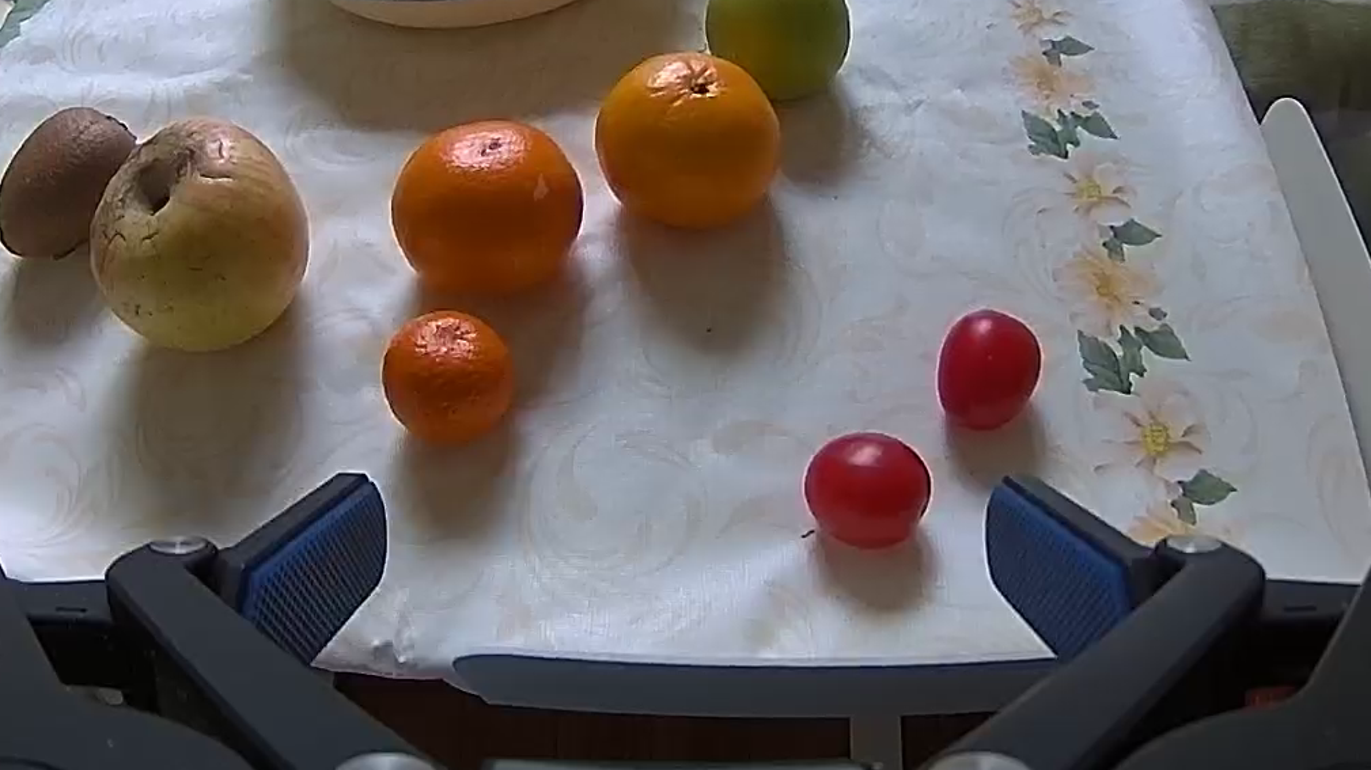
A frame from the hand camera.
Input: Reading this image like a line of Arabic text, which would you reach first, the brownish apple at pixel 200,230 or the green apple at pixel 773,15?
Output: the green apple
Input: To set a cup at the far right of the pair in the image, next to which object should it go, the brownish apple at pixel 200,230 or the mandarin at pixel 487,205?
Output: the mandarin
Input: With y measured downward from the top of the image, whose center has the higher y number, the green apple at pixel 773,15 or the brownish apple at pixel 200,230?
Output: the brownish apple
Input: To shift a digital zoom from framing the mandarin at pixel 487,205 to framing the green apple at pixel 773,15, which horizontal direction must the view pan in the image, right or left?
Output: right
